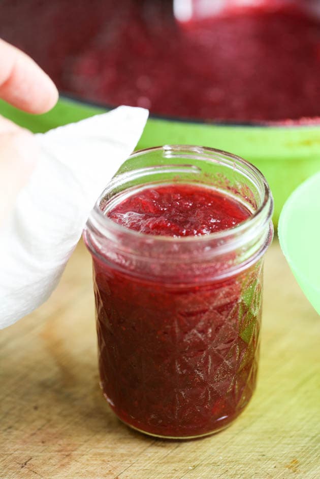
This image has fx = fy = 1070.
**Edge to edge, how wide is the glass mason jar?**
approximately 6.2 cm

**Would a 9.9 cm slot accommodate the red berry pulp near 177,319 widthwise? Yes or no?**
yes

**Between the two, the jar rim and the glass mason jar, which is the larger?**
the glass mason jar

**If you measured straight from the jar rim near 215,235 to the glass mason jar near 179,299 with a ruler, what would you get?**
approximately 2.8 cm

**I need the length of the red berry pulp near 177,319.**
approximately 9.5 cm

